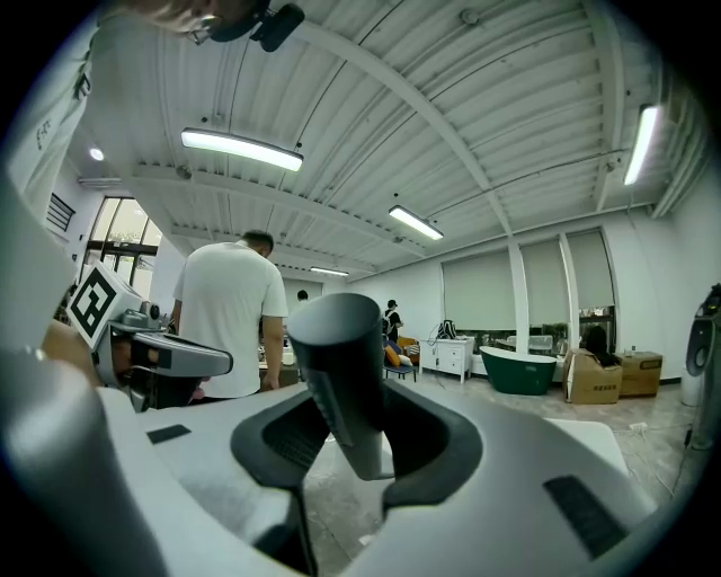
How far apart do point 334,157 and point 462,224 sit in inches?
95.79

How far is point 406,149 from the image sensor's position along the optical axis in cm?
139.4

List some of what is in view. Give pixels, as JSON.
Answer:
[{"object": "handle", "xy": [344, 373]}]

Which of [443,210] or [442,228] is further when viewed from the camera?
[442,228]

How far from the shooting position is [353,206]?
7.933 ft

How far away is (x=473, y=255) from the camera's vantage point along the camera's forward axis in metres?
3.170

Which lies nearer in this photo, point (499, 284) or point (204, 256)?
point (204, 256)

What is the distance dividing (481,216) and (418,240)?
53.42 inches

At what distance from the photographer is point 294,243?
367.5 centimetres

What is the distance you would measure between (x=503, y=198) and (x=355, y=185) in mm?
2119

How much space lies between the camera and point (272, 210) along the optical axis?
2.404 m

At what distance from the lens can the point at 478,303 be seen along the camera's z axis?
3.074 meters

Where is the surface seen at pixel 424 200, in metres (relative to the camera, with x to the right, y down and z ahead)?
(0.900, -1.358, 2.179)

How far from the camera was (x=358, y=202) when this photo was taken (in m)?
2.304

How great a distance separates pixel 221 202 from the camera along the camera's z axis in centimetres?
201.6

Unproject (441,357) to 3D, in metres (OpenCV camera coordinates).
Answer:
(1.512, 1.201, 2.955)

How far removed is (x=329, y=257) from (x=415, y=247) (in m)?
2.141

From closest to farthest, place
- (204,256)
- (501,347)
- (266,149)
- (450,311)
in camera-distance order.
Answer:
(204,256) → (266,149) → (501,347) → (450,311)
